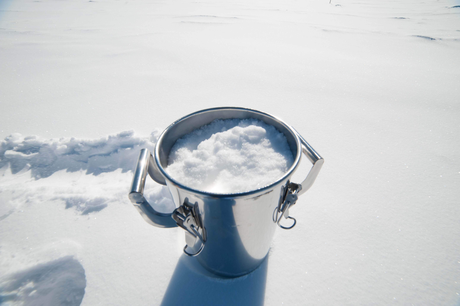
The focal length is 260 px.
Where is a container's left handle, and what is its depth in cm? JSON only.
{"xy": [139, 192], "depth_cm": 42.1}
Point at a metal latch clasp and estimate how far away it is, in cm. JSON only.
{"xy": [191, 225], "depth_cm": 43.5}
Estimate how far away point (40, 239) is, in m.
0.644
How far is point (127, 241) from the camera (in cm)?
64.6
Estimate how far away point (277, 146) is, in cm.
52.9
